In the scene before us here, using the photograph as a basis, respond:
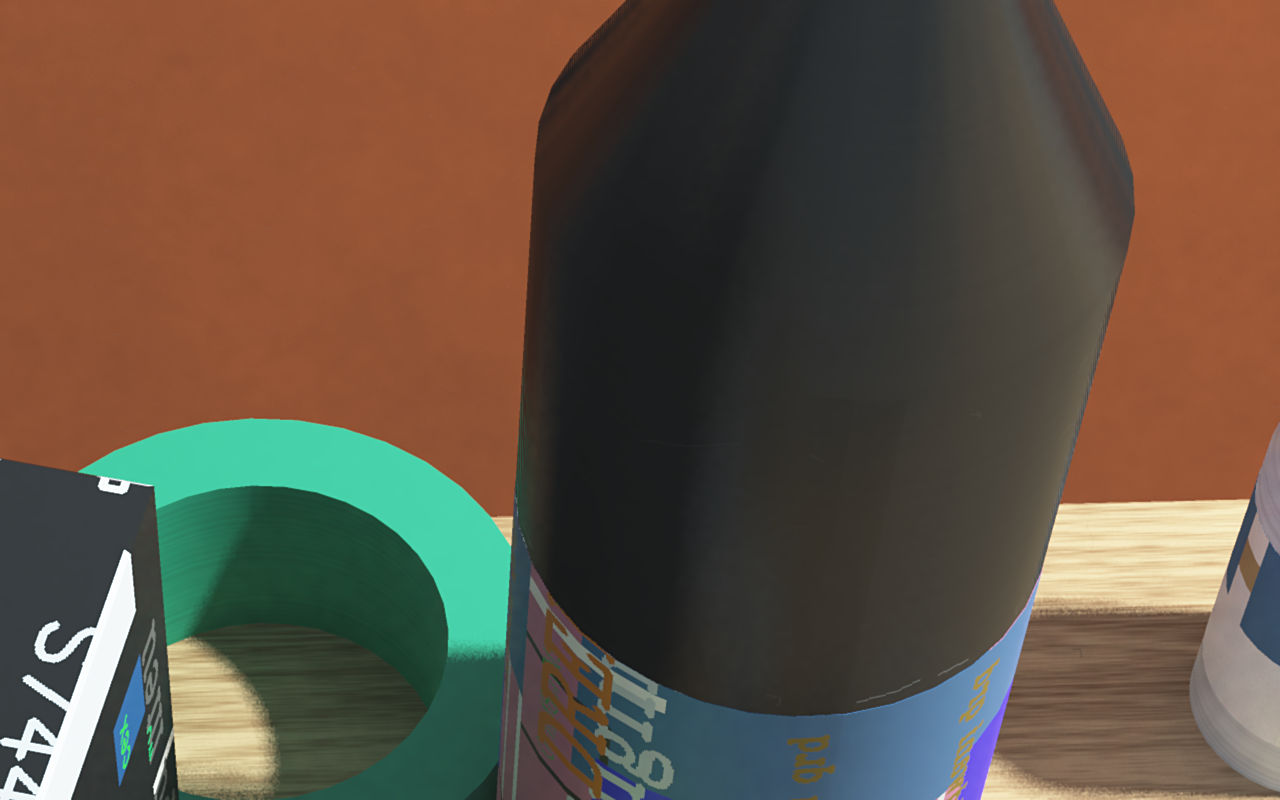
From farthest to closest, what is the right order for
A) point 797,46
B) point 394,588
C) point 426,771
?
point 394,588 → point 426,771 → point 797,46

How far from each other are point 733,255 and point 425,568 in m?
0.225

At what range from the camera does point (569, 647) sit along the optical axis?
1.704 feet

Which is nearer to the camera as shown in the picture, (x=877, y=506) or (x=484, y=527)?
(x=877, y=506)

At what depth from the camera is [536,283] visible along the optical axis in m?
0.478

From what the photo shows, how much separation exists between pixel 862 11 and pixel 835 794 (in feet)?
0.497

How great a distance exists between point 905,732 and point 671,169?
0.118 meters

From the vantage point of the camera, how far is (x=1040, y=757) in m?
0.690

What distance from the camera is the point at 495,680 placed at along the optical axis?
2.084 ft

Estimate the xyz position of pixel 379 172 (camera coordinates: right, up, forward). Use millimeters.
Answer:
(-84, 73, 1043)

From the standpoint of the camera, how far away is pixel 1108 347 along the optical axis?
1.140 metres

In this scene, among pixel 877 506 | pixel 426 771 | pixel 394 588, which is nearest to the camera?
pixel 877 506

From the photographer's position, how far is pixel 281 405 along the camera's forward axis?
112.9cm

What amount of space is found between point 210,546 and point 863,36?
0.939ft

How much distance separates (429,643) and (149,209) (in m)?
0.411

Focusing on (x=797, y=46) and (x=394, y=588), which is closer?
(x=797, y=46)

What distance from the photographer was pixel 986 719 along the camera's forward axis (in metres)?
0.539

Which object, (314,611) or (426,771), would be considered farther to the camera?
(314,611)

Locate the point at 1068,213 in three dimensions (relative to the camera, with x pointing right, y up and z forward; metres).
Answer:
(0.060, 0.026, 0.451)

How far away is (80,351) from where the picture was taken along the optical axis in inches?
43.24

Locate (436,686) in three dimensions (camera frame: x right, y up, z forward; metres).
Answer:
(-0.042, -0.059, 0.673)

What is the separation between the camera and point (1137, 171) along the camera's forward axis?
107.1cm

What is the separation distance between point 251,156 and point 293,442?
14.80 inches
